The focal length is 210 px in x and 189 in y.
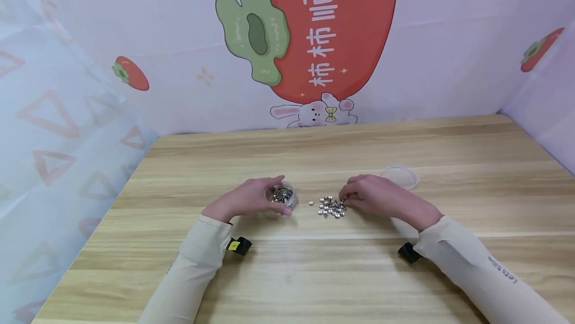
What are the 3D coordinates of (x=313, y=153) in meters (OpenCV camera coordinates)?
(0.054, -0.025, 0.541)

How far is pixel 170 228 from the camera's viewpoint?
0.446 m

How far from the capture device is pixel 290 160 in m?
0.534

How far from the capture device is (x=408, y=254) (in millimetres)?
336

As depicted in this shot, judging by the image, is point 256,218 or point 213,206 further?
point 256,218

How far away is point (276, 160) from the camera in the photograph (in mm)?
539

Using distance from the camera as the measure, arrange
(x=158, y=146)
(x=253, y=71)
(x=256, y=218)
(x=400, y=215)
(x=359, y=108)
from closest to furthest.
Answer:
(x=400, y=215), (x=256, y=218), (x=253, y=71), (x=359, y=108), (x=158, y=146)

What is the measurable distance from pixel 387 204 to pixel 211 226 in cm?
27.1

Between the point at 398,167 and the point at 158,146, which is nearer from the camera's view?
the point at 398,167

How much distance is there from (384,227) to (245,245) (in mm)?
259

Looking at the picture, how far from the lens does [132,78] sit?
0.520 metres

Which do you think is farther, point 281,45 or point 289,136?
point 289,136

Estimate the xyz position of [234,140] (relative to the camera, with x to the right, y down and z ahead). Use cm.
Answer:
(-16.8, -6.7, 60.9)

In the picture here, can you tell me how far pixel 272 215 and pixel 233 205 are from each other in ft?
0.387

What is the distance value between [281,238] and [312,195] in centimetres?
11.7

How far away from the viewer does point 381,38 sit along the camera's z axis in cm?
42.7

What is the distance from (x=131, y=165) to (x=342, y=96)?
0.622 metres

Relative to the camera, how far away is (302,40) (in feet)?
1.458

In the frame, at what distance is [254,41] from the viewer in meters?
0.442

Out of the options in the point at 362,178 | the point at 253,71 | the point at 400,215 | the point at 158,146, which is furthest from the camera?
the point at 158,146

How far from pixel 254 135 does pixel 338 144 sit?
243 mm

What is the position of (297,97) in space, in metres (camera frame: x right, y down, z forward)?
(0.013, -0.186, 0.550)

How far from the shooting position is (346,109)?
57.3 cm
